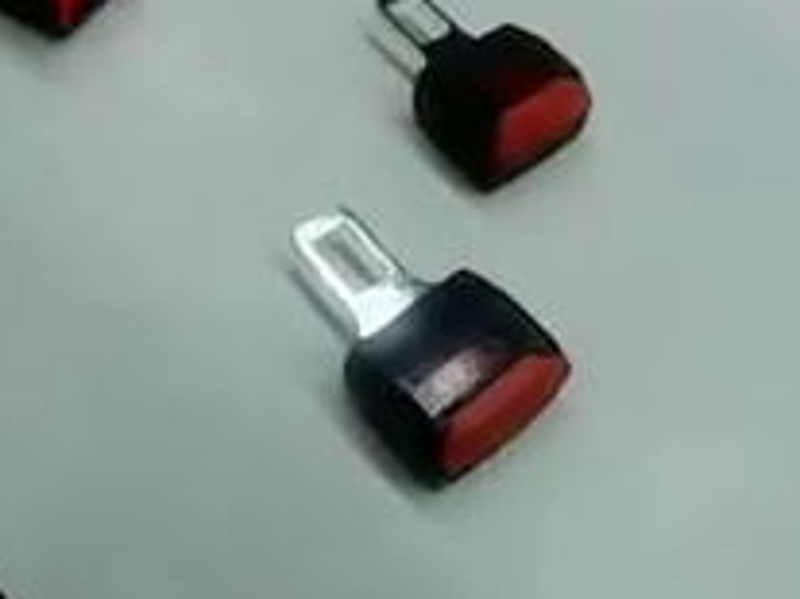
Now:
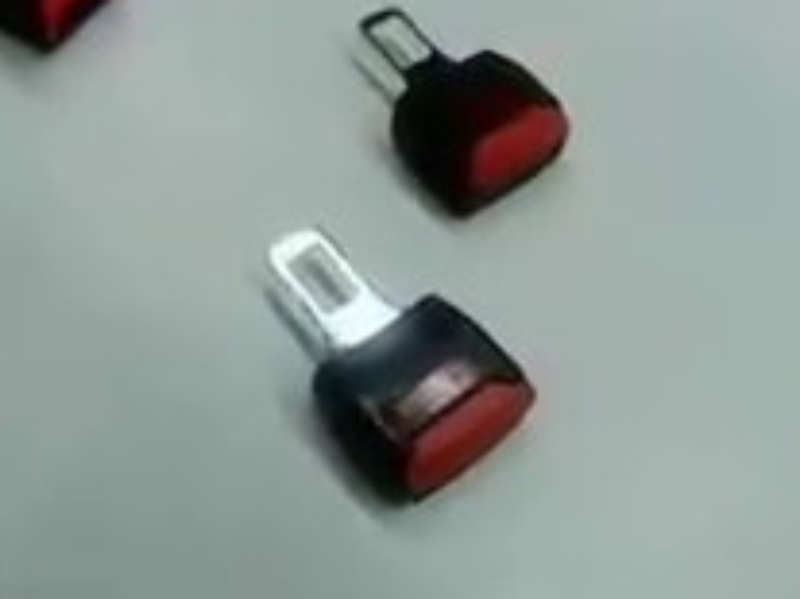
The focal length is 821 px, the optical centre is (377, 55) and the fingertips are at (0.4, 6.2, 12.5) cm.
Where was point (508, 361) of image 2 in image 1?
[542, 334]
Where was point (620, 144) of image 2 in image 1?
[638, 123]
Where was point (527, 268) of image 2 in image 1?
[555, 243]
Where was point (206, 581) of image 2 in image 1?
[237, 573]
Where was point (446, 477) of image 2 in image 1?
[481, 455]
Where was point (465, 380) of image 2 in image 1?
[500, 355]
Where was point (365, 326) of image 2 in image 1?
[394, 305]
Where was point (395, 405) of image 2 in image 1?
[430, 383]
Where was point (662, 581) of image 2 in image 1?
[698, 559]
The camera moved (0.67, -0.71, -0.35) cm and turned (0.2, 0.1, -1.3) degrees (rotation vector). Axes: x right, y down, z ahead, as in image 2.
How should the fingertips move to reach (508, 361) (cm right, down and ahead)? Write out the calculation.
Match in image 1: (542, 334)
Lens distortion: too large to triangulate
Estimated depth: about 23.2 cm
Right of the camera: about 3.9 cm
Down from the camera: about 9.2 cm
From the fingertips = (right, down, depth) - fingertips = (3.9, 9.2, 23.2) - (0.4, 6.2, 12.5) = (3.5, 3.0, 10.7) cm
Is that point where the fingertips would close? no
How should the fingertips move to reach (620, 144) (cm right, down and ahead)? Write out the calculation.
Match in image 1: (638, 123)
Lens distortion: too large to triangulate
Estimated depth: about 32.4 cm
Right of the camera: about 9.9 cm
Down from the camera: about 3.7 cm
From the fingertips = (right, down, depth) - fingertips = (9.9, 3.7, 32.4) - (0.4, 6.2, 12.5) = (9.5, -2.5, 19.9) cm
Is that point where the fingertips would close? no
